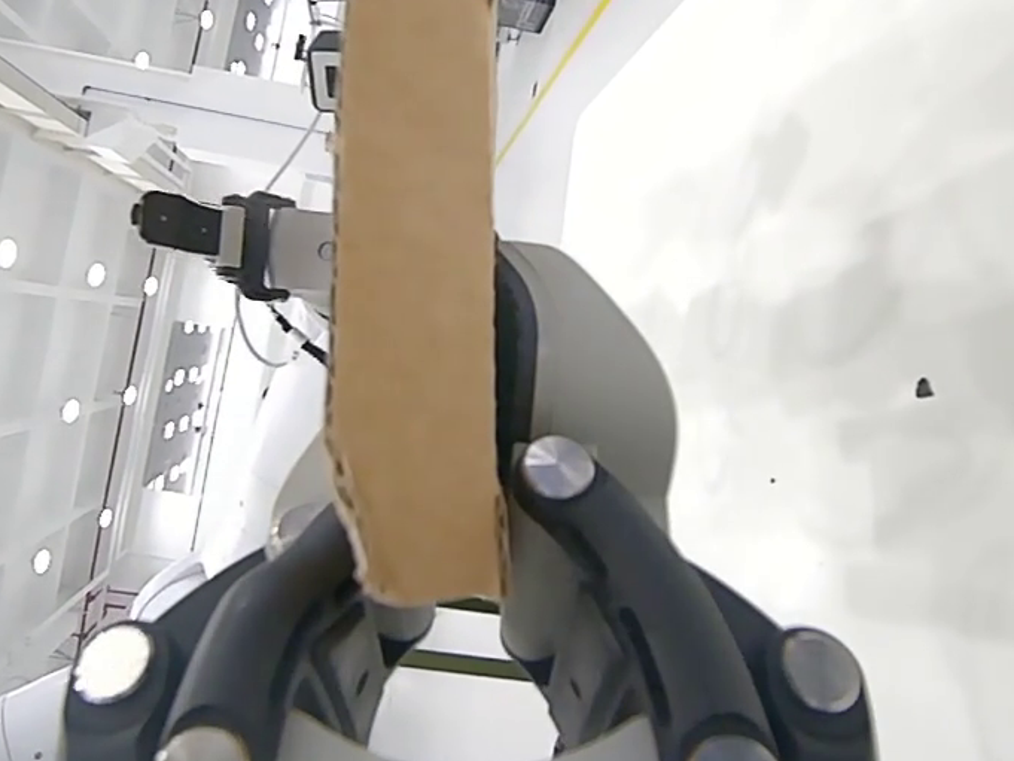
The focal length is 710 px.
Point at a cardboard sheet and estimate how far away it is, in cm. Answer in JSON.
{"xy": [410, 387], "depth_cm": 8.2}
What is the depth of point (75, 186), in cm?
617.1
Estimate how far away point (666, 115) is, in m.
0.537
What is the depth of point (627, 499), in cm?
8.5
